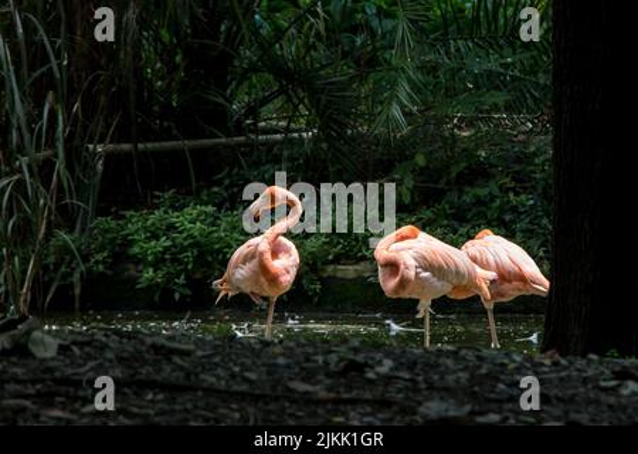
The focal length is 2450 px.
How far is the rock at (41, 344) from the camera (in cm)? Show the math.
Edges: (27, 343), (59, 343)
True size ≈ 9.2 cm
Apparent size = 59 − 27 = 32 px
Distance from the camera = focal length × true size ÷ apparent size = 2450 × 9.2 ÷ 32 = 704.4 cm
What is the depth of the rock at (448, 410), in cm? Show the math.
Edges: (418, 410), (471, 406)
True size ≈ 12.9 cm
Apparent size = √((471 − 418)² + (410 − 406)²) = 53 px
Distance from the camera = focal length × true size ÷ apparent size = 2450 × 12.9 ÷ 53 = 596.3 cm
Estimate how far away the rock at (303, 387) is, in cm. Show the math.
Edges: (287, 382), (317, 391)
True size ≈ 8.3 cm
Apparent size = √((317 − 287)² + (391 − 382)²) = 31 px
Distance from the camera = focal length × true size ÷ apparent size = 2450 × 8.3 ÷ 31 = 656.0 cm
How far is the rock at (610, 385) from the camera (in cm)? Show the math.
Edges: (598, 384), (620, 383)
True size ≈ 6.1 cm
Apparent size = √((620 − 598)² + (384 − 383)²) = 22 px
Distance from the camera = focal length × true size ÷ apparent size = 2450 × 6.1 ÷ 22 = 679.3 cm
